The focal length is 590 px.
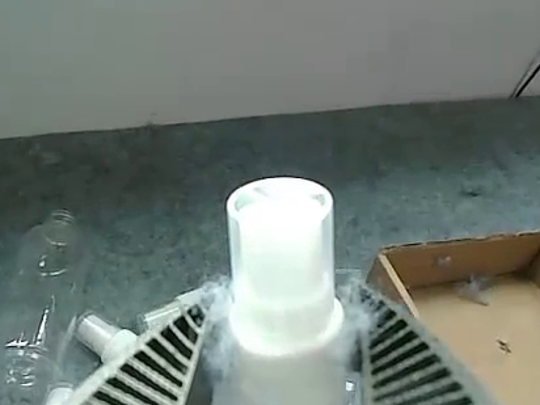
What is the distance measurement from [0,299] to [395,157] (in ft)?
1.119

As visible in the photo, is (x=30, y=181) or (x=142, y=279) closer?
(x=142, y=279)

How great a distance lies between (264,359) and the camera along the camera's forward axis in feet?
0.367

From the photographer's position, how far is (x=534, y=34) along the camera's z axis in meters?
0.615

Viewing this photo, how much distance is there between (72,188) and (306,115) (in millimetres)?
229

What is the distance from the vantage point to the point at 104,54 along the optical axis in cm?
43.1

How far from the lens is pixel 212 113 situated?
510 mm

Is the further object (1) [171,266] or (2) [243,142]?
(2) [243,142]

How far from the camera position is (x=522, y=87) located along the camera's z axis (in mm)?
667

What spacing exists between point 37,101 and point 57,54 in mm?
40

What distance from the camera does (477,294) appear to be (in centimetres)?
41.9

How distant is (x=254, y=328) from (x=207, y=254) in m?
0.288

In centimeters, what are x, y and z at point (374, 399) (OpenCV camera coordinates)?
(1.7, 3.3, 9.8)

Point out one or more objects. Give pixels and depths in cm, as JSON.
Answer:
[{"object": "spare bottle", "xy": [41, 285], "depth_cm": 35.3}]

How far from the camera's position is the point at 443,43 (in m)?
0.570

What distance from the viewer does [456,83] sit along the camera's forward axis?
617 millimetres

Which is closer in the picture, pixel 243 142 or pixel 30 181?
pixel 30 181

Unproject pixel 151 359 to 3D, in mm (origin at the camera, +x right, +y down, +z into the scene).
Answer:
(-21, 28, 106)
